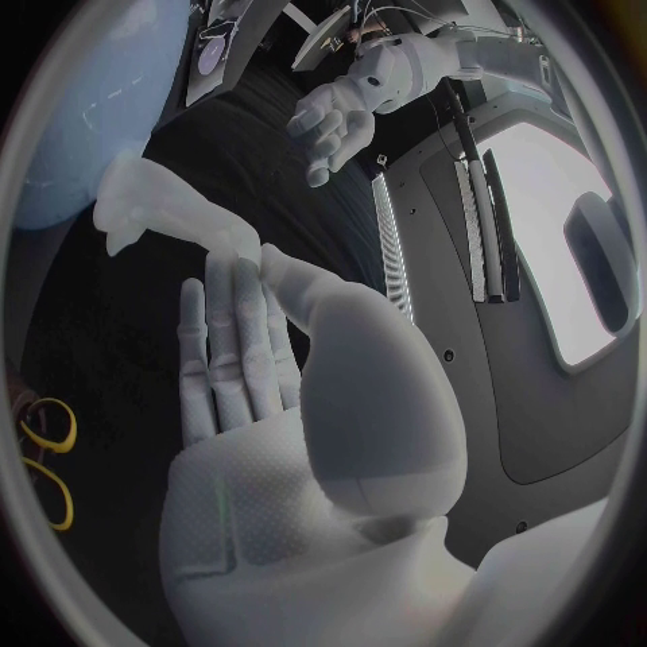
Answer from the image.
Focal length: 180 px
> Give the 3D distance separating point (402, 227) and point (460, 371).
approximately 53.8 inches
> How far back from point (170, 247) is point (402, 227) along the optical axis?
approximately 52.7 inches
> Note to self: check how much farther point (453, 151) is from the camera than point (221, 138).
approximately 29.5 inches
> Point (251, 173) closer than 58 inches to the lens? True or false?
true
